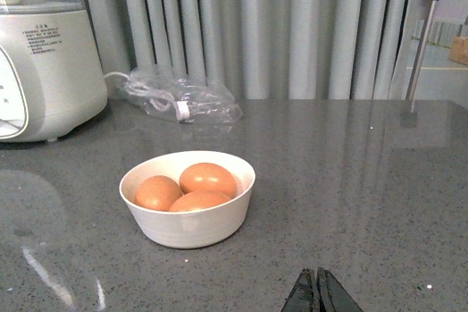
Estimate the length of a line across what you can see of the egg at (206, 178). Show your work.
Actual span: about 5.5 cm
Edges: (179, 176), (235, 181)
Span in the image = sqrt((235 - 179)^2 + (181 - 176)^2) = 56 px
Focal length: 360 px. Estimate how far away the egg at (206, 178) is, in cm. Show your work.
Depth = focal length * actual span / span in the image = 360 * 5.5 / 56 = 35.4 cm
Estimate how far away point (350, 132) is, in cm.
57.4
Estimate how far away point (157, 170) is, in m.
0.357
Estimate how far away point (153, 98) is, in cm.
63.7
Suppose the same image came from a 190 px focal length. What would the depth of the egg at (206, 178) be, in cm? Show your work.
Depth = focal length * actual span / span in the image = 190 * 5.5 / 56 = 18.7 cm
